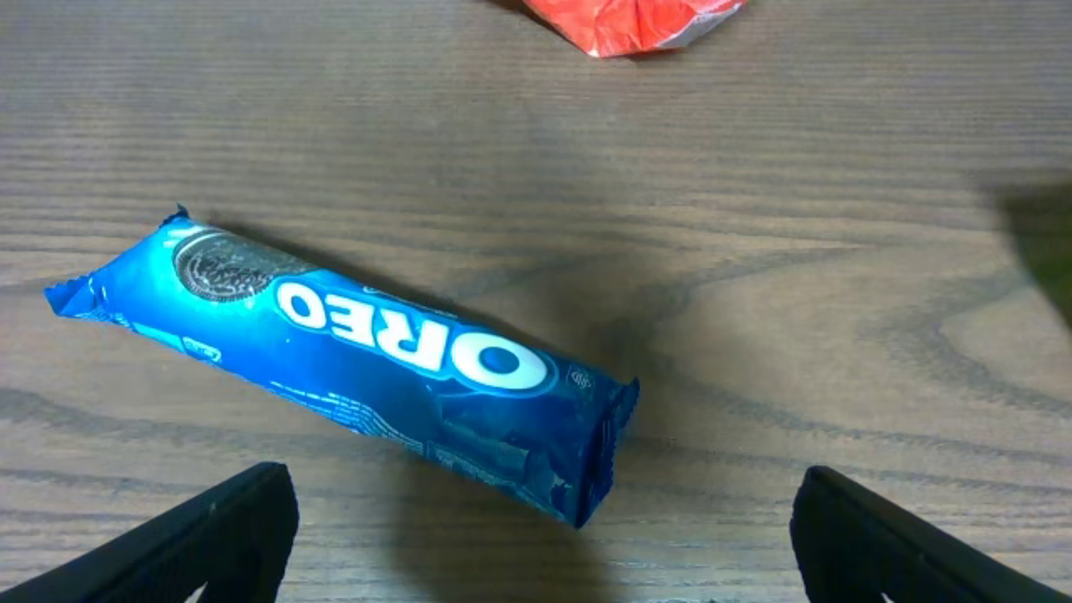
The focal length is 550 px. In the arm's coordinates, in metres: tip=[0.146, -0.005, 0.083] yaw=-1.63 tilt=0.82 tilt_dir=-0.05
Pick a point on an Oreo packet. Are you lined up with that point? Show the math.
Oreo packet: pixel (505, 411)
Where the gripper would land if lowered vertically: (538, 499)
Error right in the picture ≈ -0.009 m
Error up in the picture ≈ 0.024 m
Picture right, in the arm's axes = (cos(yaw), sin(yaw)) = (cos(-1.63), sin(-1.63)) = (-0.059, -0.998)
Picture up, in the arm's axes = (-sin(yaw), cos(yaw)) = (0.998, -0.059)
Move = error right · picture right + error up · picture up = -0.009 · (-0.059, -0.998) + 0.024 · (0.998, -0.059) = (0.024, 0.008) m
New position = tip + move = (0.146, -0.005) + (0.024, 0.008) = (0.170, 0.003) m
Distance to move = √(0.024² + 0.008²) = 0.025 m
Lined up (within 0.02 m)? 0.025 ≥ 0.02, so no
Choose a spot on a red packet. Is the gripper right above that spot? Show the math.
Red packet: pixel (612, 27)
Where the gripper would land if lowered vertically: (538, 499)
Error right in the picture ≈ 0.030 m
Error up in the picture ≈ 0.196 m
Picture right, in the arm's axes = (cos(yaw), sin(yaw)) = (cos(-1.63), sin(-1.63)) = (-0.059, -0.998)
Picture up, in the arm's axes = (-sin(yaw), cos(yaw)) = (0.998, -0.059)
Move = error right · picture right + error up · picture up = 0.030 · (-0.059, -0.998) + 0.196 · (0.998, -0.059) = (0.194, -0.042) m
New position = tip + move = (0.146, -0.005) + (0.194, -0.042) = (0.340, -0.047) m
Distance to move = √(0.194² + (-0.042)²) = 0.198 m
Lined up (within 0.02 m)? 0.198 ≥ 0.02, so no
